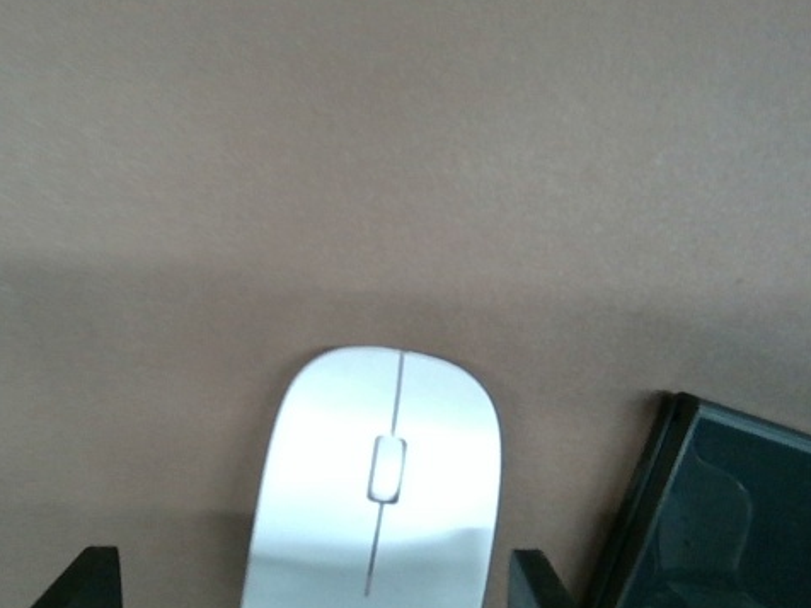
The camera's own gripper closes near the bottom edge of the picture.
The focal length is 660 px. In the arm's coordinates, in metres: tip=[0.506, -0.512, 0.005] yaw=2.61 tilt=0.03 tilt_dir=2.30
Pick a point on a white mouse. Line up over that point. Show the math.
White mouse: at (373, 562)
Where the gripper would land: (314, 589)
Error right in the image ≈ 0.014 m
Error up in the image ≈ 0.015 m
Image right, in the arm's axes = (cos(yaw), sin(yaw)) = (cos(2.61), sin(2.61)) = (-0.862, 0.507)
Image up, in the arm's axes = (-sin(yaw), cos(yaw)) = (-0.507, -0.862)
Move = error right * image right + error up * image up = 0.014 * (-0.862, 0.507) + 0.015 * (-0.507, -0.862) = (-0.020, -0.006) m
Goal = tip + move = (0.506, -0.512) + (-0.020, -0.006) = (0.486, -0.518) m
Distance to move = sqrt((-0.020)^2 + (-0.006)^2) = 0.021 m
Lined up to begin with (within 0.02 m)? 0.021 >= 0.02, so no
